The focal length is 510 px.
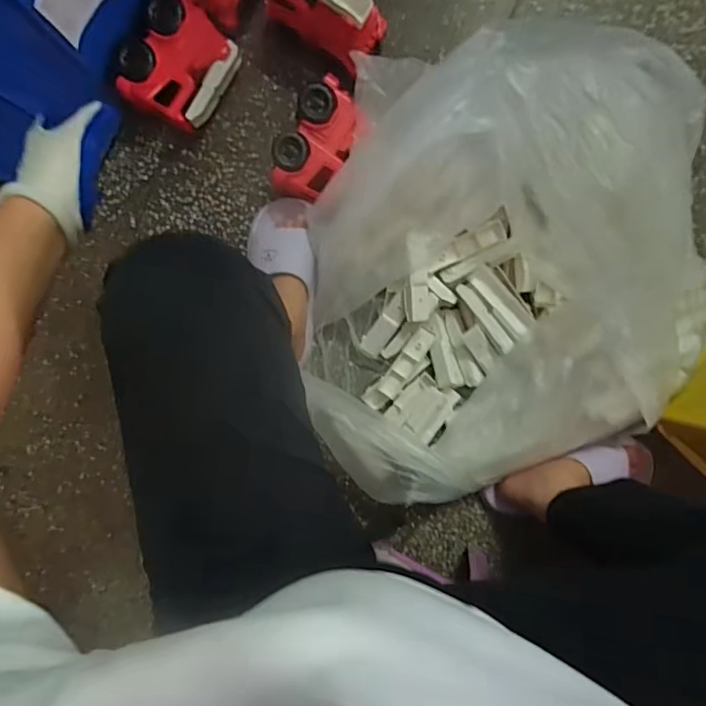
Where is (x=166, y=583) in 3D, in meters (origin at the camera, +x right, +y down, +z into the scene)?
(-0.160, 0.199, 0.421)

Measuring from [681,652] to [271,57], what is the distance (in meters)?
0.953

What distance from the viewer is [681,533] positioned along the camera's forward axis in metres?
0.582

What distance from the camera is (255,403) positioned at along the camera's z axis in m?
0.480

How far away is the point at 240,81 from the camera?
2.554ft

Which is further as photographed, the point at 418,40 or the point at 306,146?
the point at 418,40

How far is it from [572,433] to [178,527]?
1.672ft

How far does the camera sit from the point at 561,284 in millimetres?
688

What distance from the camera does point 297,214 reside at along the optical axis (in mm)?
755

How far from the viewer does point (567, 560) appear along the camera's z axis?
70.3cm

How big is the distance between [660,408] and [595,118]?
1.198 ft

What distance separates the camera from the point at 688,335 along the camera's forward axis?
645mm

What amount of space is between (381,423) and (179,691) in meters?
0.558

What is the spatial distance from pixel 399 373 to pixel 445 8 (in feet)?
1.708

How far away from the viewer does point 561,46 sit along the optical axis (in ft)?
1.885

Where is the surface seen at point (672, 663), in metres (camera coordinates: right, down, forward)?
(0.383, 0.373, 0.571)

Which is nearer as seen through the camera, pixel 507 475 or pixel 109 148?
pixel 507 475

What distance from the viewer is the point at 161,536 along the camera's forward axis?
42.7cm

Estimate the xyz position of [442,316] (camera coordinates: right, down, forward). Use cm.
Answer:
(13.1, -5.1, 74.6)

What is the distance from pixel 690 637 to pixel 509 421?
323mm
